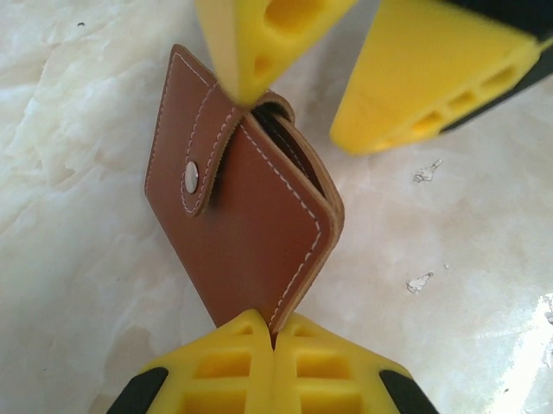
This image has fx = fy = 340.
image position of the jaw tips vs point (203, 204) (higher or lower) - Lower.
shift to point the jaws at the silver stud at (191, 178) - Left by 2.6cm, up by 3.4cm.
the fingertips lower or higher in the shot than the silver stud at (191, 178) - Lower.
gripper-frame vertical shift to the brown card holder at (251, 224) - Up by 2.7cm.
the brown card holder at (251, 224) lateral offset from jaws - Left by 0.6cm.
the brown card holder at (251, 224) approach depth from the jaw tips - 1.3cm.
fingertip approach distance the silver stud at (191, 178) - 3.0cm.
